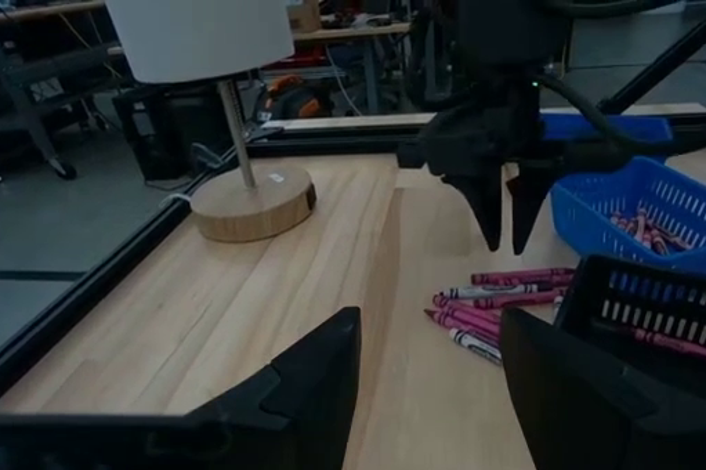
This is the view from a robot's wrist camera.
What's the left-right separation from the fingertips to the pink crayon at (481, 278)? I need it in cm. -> Just about 6.4 cm right.
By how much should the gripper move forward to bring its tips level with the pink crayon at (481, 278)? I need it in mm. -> Roughly 259 mm ahead of the tips.
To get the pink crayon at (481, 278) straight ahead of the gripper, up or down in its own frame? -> You'd move down.
